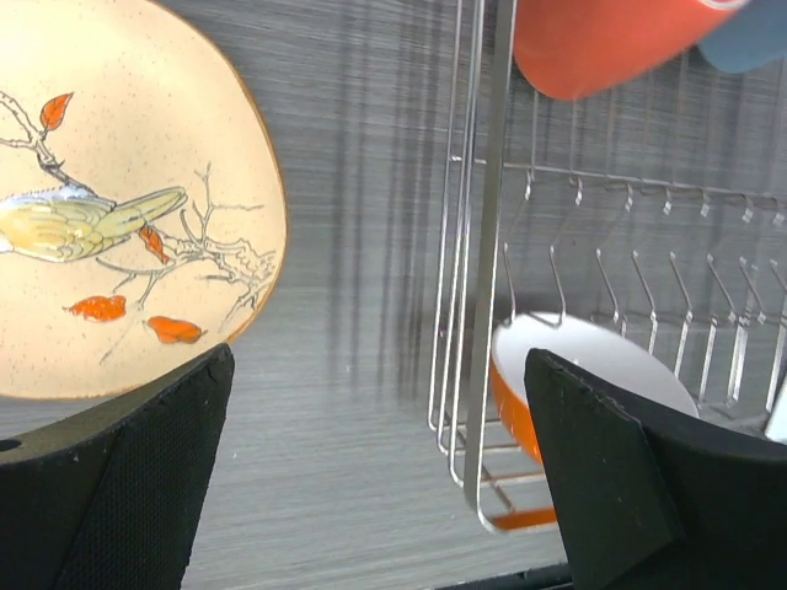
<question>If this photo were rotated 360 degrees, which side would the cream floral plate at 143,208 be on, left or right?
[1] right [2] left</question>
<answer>[2] left</answer>
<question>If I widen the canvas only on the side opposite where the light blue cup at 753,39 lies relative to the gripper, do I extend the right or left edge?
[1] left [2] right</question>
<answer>[1] left</answer>
